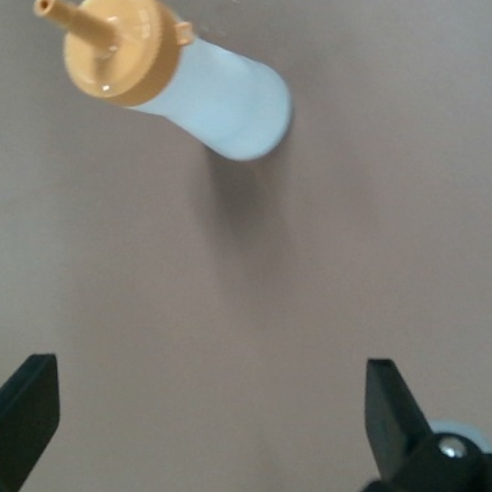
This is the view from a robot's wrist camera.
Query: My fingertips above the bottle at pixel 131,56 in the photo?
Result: No.
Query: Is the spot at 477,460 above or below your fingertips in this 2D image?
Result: In the 2D image, the spot at 477,460 is below the fingertips.
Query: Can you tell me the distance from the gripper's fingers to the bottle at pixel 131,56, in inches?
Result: 5.3 in from the fingertips.
